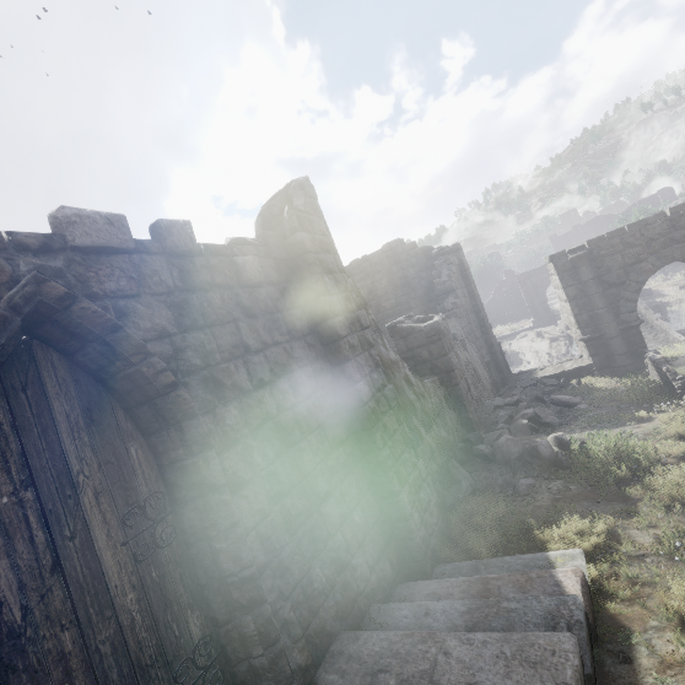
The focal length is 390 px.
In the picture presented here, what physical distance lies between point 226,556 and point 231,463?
0.83 metres

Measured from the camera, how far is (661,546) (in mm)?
5305

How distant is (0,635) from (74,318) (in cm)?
211

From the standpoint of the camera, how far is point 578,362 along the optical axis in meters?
18.5

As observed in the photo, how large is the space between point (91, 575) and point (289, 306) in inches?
150

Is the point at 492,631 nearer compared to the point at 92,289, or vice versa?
the point at 92,289

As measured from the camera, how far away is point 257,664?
3.59 metres

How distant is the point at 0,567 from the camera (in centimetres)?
244

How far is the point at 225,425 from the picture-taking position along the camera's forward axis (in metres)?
3.98

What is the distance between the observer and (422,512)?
6.49 metres

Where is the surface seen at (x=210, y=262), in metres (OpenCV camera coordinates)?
(-1.55, -0.94, 4.51)

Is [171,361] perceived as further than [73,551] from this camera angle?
Yes

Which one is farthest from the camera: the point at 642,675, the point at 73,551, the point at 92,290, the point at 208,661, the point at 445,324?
the point at 445,324

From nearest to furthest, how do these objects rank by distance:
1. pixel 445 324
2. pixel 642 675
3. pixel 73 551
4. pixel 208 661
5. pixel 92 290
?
pixel 73 551, pixel 92 290, pixel 208 661, pixel 642 675, pixel 445 324

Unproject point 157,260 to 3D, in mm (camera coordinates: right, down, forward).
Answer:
(-1855, -818, 3833)

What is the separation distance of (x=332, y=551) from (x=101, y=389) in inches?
128

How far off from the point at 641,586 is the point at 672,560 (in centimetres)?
62

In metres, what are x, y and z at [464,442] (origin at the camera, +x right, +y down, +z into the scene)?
(3.14, 2.59, 10.38)

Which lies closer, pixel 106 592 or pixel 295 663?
pixel 106 592

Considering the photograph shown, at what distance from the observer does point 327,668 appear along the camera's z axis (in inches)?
157

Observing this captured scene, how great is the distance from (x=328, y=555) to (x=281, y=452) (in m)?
1.37

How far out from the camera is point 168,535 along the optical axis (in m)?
3.45

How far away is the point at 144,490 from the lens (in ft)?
11.1
